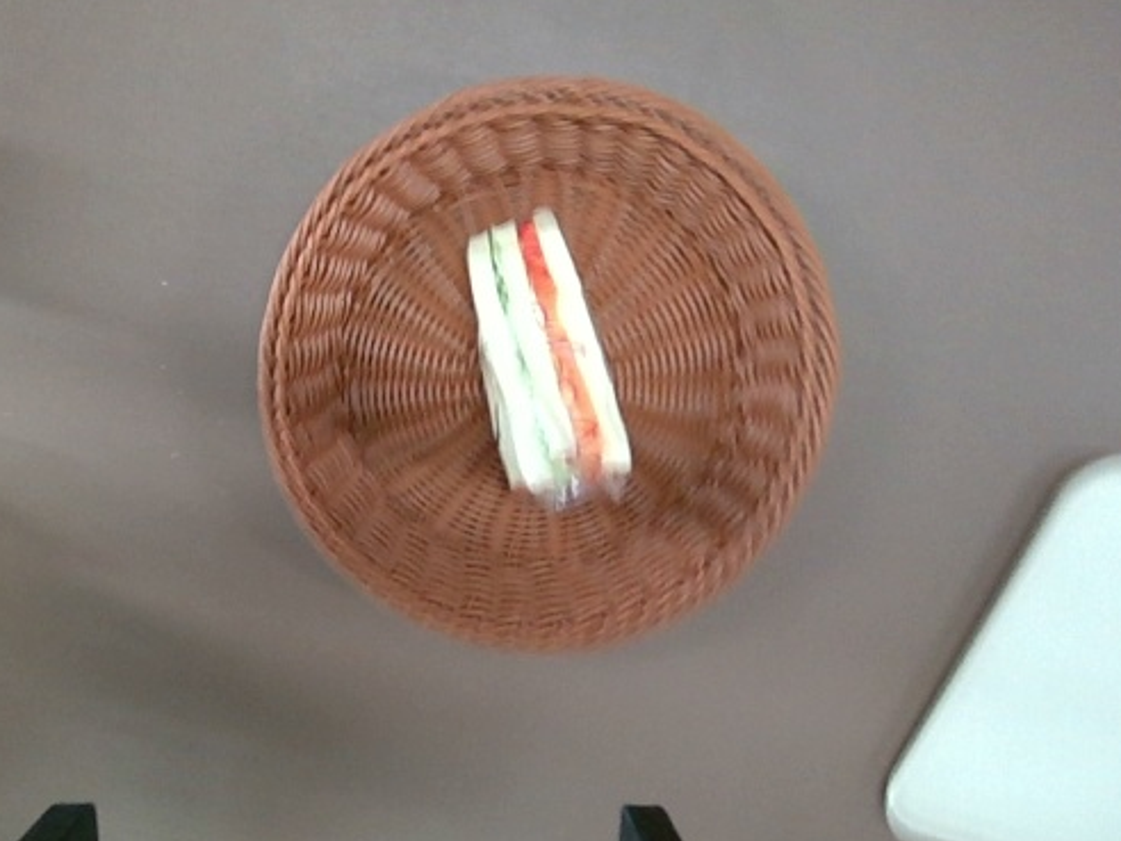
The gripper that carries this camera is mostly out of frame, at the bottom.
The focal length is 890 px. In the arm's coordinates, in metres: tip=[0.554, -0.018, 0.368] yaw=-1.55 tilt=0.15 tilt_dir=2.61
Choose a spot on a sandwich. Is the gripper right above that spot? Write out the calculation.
Sandwich: pixel (545, 356)
Going straight down, the gripper lands at: (457, 442)
Gap right in the image ≈ 0.044 m
Gap up in the image ≈ 0.057 m
Image right, in the arm's axes = (cos(yaw), sin(yaw)) = (cos(-1.55), sin(-1.55)) = (0.021, -1.000)
Image up, in the arm's axes = (-sin(yaw), cos(yaw)) = (1.000, 0.021)
Move = gap right · image right + gap up · image up = 0.044 · (0.021, -1.000) + 0.057 · (1.000, 0.021) = (0.058, -0.043) m
Target = tip + move = (0.554, -0.018) + (0.058, -0.043) = (0.612, -0.061) m
Distance to move = √(0.058² + (-0.043)²) = 0.072 m
Lined up (within 0.02 m)? 0.072 ≥ 0.02, so no
